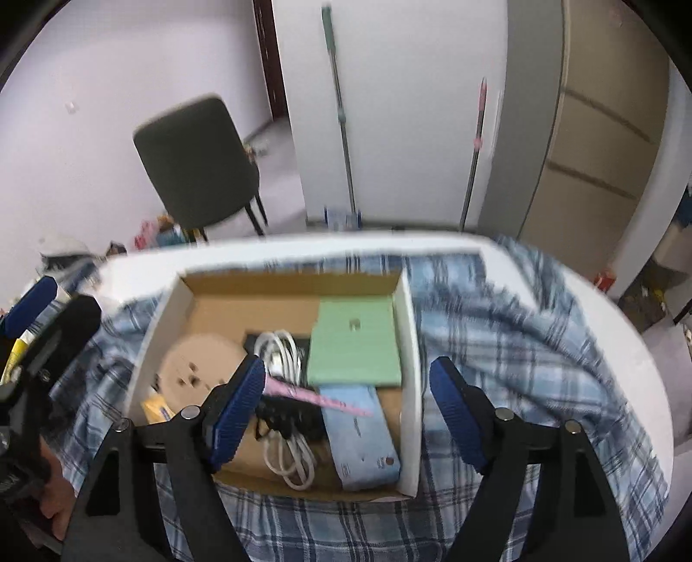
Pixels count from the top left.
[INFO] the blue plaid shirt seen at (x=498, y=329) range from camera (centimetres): 20.9
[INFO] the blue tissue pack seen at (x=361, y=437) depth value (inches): 6.2
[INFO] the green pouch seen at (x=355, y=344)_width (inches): 2.8
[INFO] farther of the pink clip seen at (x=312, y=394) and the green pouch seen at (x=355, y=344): green pouch
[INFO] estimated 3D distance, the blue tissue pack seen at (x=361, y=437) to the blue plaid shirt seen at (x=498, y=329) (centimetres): 15.0
